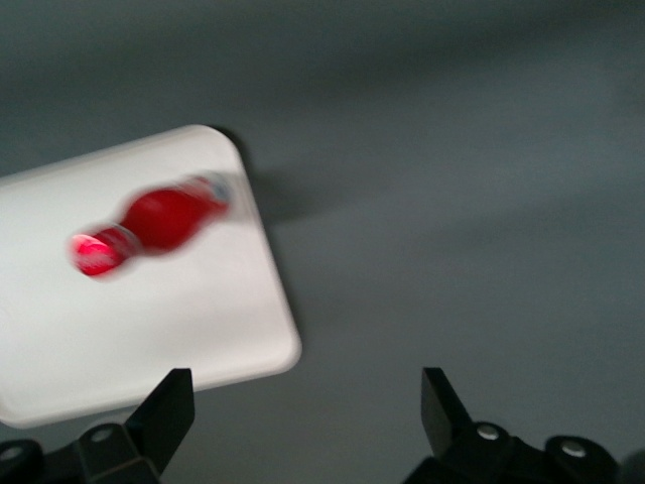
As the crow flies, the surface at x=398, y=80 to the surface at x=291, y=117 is 10.2cm.
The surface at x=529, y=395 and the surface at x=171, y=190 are 43.7cm apart.
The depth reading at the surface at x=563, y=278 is 40.0cm.
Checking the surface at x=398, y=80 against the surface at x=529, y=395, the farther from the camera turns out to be the surface at x=529, y=395.
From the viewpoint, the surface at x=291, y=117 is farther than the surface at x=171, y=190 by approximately 6.7cm.
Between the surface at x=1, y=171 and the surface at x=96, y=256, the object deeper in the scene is the surface at x=1, y=171.
